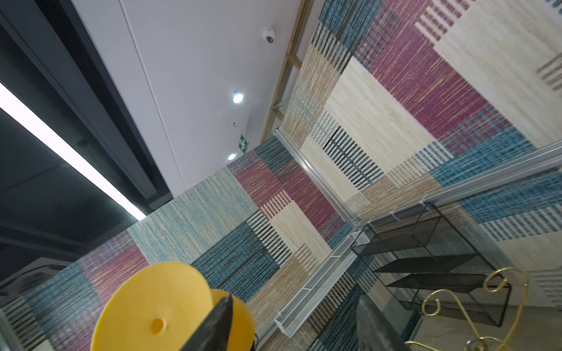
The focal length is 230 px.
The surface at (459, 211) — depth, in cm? 61.9 centimeters.
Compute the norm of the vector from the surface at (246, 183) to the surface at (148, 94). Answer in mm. 1467 millimeters.
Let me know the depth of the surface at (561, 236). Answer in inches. 18.4 inches.
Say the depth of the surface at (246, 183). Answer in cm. 94.5 centimeters.
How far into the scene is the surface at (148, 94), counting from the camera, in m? 1.901 meters.
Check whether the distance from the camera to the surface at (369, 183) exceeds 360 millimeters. Yes.
